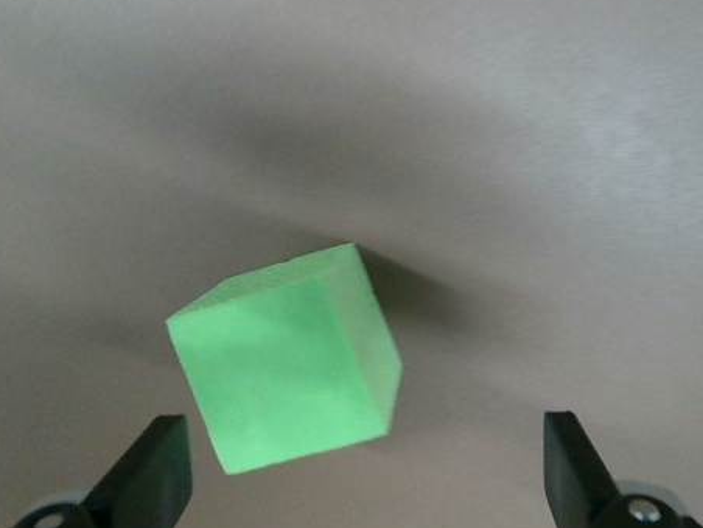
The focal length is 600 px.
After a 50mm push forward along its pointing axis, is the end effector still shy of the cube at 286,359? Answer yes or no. No.
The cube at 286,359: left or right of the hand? Left.
